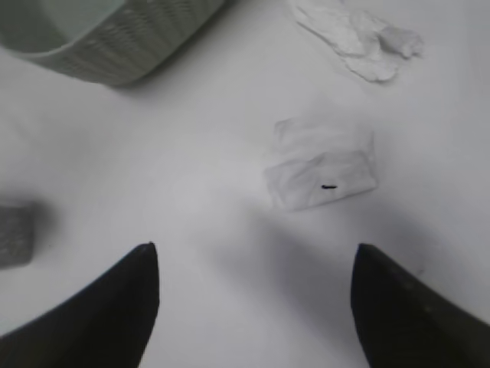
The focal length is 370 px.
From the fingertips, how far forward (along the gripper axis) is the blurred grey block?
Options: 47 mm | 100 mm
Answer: 100 mm
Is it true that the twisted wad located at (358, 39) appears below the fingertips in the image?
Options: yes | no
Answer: no
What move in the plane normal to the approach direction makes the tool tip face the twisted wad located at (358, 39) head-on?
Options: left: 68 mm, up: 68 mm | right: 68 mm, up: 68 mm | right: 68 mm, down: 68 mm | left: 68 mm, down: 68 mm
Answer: right: 68 mm, up: 68 mm
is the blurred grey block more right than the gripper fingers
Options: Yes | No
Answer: No
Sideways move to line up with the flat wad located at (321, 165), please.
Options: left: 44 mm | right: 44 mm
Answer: right: 44 mm
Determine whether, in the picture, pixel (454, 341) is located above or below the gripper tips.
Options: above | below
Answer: below
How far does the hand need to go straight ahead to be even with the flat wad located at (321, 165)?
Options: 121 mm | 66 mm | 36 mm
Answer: 121 mm
